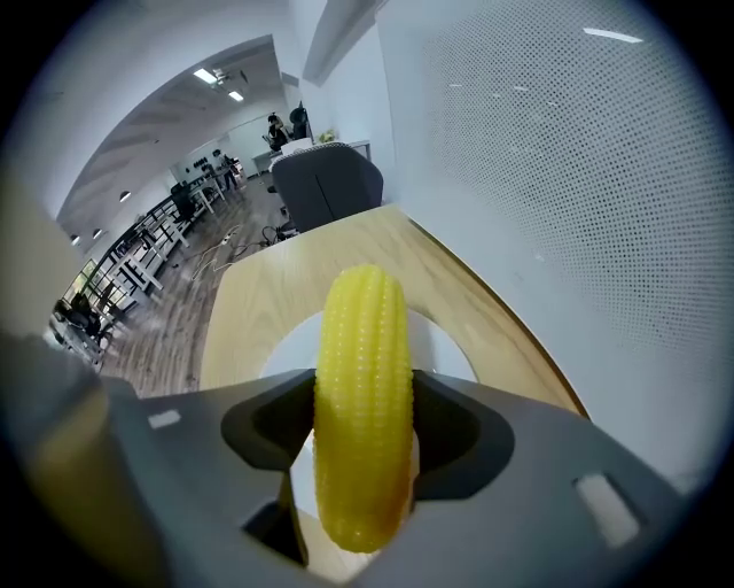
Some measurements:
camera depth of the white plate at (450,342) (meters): 0.110
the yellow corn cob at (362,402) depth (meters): 0.066
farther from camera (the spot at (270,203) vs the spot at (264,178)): spot at (264,178)
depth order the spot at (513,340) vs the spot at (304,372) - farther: spot at (513,340)
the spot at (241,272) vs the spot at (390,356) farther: spot at (241,272)
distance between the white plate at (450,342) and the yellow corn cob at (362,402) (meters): 0.075
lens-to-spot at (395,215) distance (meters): 0.253
